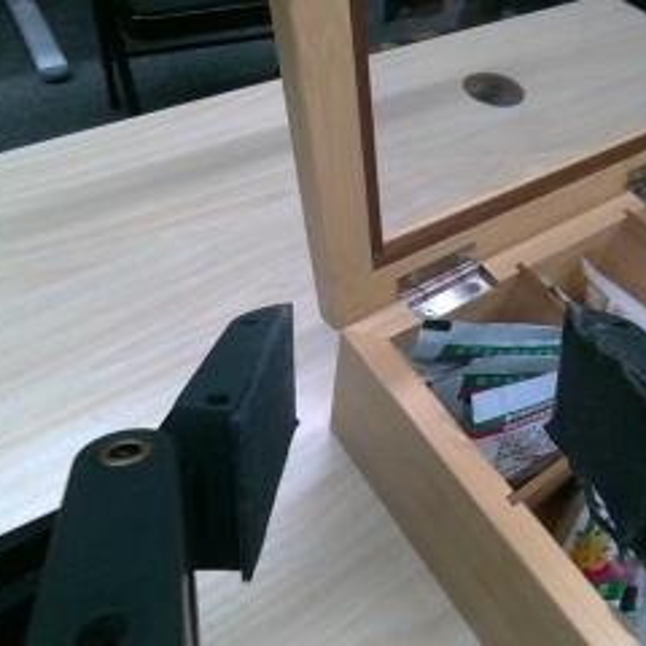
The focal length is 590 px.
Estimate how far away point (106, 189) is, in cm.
34.2
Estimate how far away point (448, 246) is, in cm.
22.2
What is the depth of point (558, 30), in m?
0.230
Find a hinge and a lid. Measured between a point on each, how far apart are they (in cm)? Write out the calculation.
Hinge: at (448, 283), depth ≈ 22.6 cm
Lid: at (477, 130), depth ≈ 22.0 cm
Gap across the image ≈ 5.9 cm
Depth gap = 22.6 - 22.0 = 0.6 cm
Straight-line distance = sqrt(gap across the image^2 + depth gap^2) = sqrt(5.9^2 + 0.6^2) = 5.9 cm
